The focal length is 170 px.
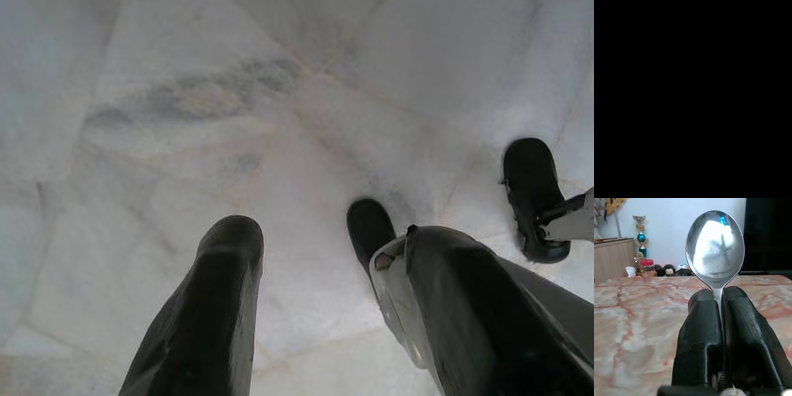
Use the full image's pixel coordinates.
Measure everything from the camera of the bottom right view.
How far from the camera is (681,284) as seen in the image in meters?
0.748

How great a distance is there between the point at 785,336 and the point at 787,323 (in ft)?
0.204

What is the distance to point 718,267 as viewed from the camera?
0.111 m

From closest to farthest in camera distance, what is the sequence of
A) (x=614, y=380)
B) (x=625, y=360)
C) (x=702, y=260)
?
(x=702, y=260) → (x=614, y=380) → (x=625, y=360)

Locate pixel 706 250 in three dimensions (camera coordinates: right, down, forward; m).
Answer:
(0.009, -0.032, 0.112)

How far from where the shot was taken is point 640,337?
1.242 ft

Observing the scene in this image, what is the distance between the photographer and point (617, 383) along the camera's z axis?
0.268 m

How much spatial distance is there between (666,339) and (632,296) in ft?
1.057

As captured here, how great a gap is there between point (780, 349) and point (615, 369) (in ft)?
1.010

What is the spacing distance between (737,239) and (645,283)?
0.705 meters

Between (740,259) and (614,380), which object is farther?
(614,380)

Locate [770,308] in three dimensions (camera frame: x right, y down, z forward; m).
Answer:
(0.235, 0.034, 0.495)

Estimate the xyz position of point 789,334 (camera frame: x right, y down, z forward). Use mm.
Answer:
(221, 86, 373)

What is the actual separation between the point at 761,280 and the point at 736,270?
71.3 centimetres

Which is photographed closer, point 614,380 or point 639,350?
point 614,380

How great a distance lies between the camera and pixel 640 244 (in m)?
1.348

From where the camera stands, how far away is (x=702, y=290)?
10.0 cm

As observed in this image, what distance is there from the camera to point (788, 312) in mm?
467

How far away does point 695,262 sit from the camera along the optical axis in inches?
4.40

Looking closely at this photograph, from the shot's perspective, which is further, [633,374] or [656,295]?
[656,295]

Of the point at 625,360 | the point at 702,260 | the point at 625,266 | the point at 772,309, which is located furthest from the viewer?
the point at 625,266

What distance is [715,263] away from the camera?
11.1 cm

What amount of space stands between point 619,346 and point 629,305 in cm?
21.4
